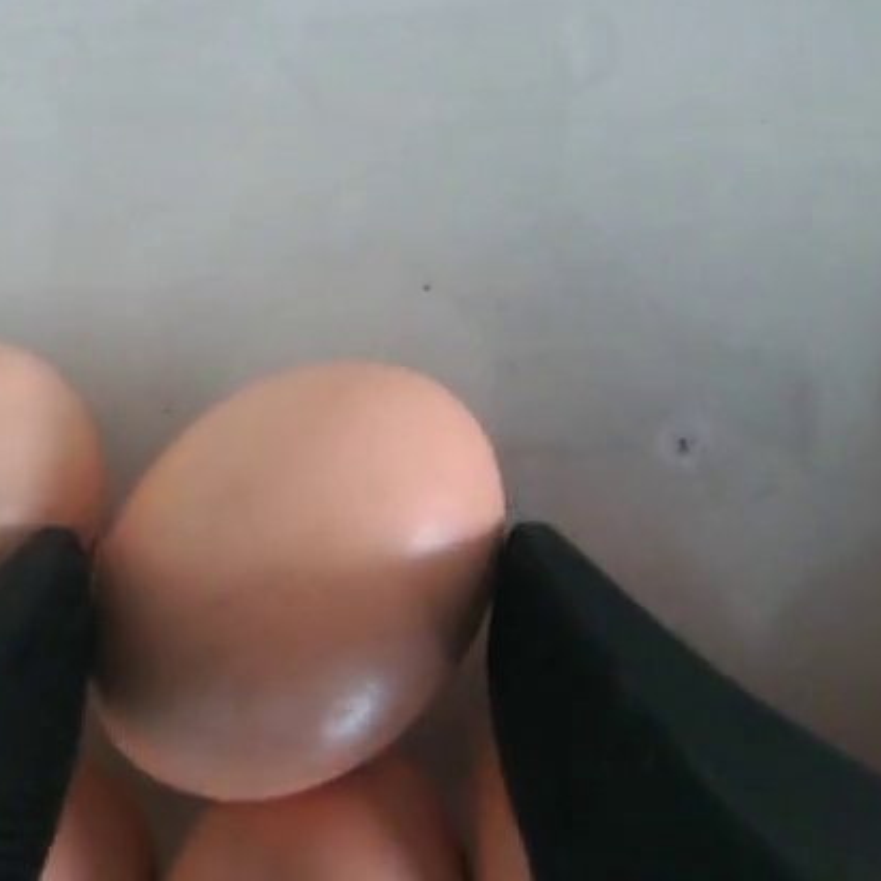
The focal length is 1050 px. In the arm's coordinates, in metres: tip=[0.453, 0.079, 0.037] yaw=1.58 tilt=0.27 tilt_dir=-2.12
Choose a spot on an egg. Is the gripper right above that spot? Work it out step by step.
Egg: pixel (301, 584)
Going straight down, the gripper lands at: (289, 603)
Gap right in the picture ≈ 0.003 m
Gap up in the picture ≈ 0.010 m
Picture right, in the arm's axes = (cos(yaw), sin(yaw)) = (cos(1.58), sin(1.58)) = (-0.009, 1.000)
Picture up, in the arm's axes = (-sin(yaw), cos(yaw)) = (-1.000, -0.009)
Move = gap right * picture right + gap up * picture up = 0.003 * (-0.009, 1.000) + 0.010 * (-1.000, -0.009) = (-0.010, 0.003) m
New position = tip + move = (0.453, 0.079) + (-0.010, 0.003) = (0.443, 0.082) m
Distance to move = sqrt((-0.010)^2 + 0.003^2) = 0.010 m
Lined up (within 0.02 m)? 0.010 < 0.02, so yes
